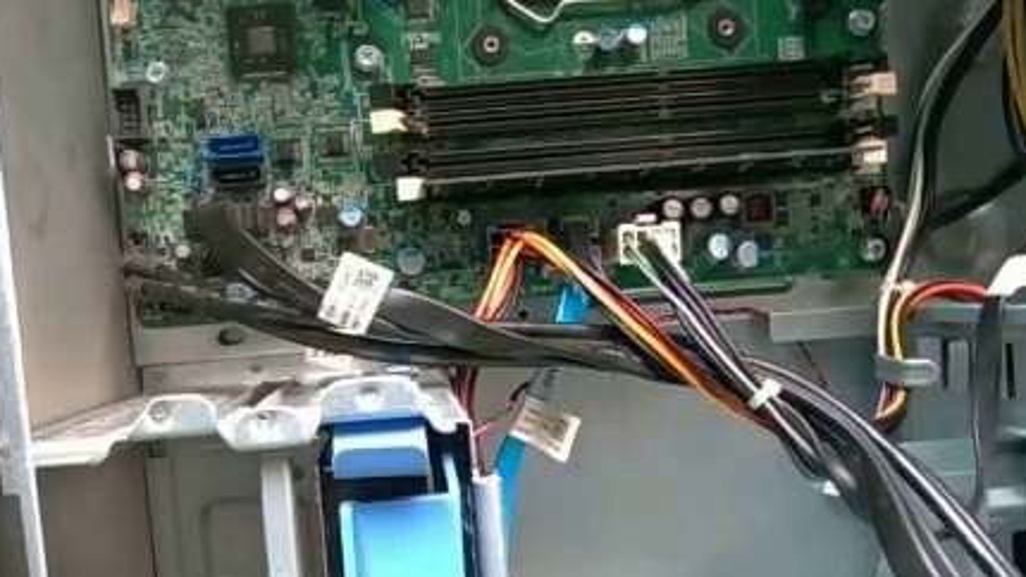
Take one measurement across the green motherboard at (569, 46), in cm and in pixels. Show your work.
True span ~ 24.3 cm
Edge pixels: (108, 46), (879, 46)
Span in the image = 879 - 108 = 771 px
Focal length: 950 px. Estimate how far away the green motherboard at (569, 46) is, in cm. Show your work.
Distance = focal length * true span / span in the image = 950 * 24.3 / 771 = 29.9 cm
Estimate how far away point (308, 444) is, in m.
0.17
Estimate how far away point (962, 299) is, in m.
0.27
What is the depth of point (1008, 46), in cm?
27.9
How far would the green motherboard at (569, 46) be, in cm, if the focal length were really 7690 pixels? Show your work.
Distance = focal length * true span / span in the image = 7690 * 24.3 / 771 = 242.4 cm
